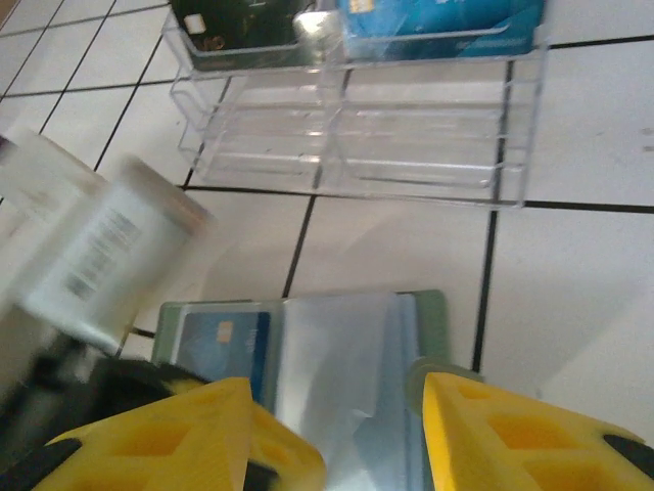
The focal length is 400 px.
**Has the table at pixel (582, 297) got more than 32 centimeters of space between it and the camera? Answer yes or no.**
no

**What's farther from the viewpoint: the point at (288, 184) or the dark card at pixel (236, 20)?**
the point at (288, 184)

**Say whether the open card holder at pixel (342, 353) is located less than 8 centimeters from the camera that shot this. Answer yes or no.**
no

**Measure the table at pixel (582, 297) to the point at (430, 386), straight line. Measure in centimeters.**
~12.0 centimeters

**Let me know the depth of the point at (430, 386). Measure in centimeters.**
~8.7 centimeters

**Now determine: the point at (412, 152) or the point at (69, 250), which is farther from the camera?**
the point at (412, 152)

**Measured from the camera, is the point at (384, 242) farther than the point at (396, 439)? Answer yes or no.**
yes

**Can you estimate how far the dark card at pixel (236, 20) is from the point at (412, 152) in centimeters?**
~11.7 centimeters

